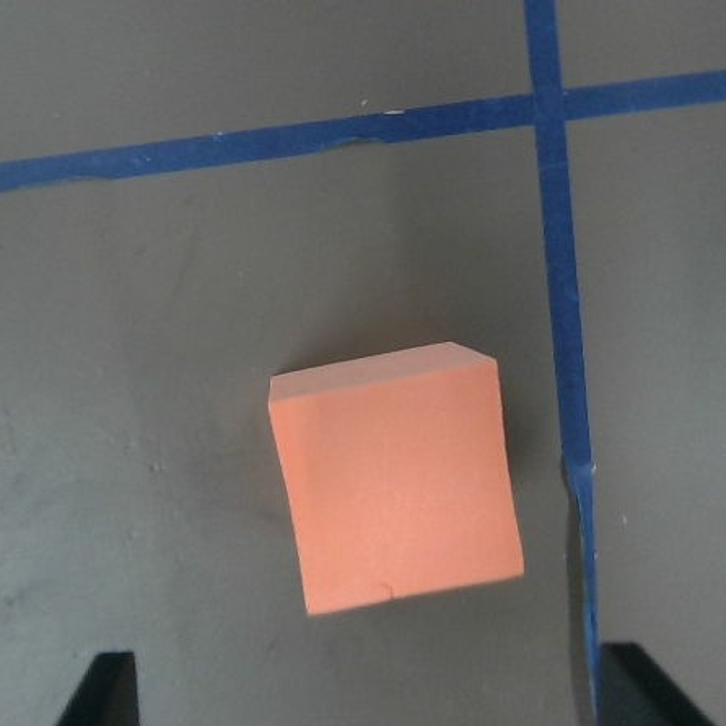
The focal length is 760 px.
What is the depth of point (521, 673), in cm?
27.3
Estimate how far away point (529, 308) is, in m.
0.251
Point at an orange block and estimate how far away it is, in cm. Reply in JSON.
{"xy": [397, 477], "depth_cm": 20.3}
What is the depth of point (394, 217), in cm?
24.6
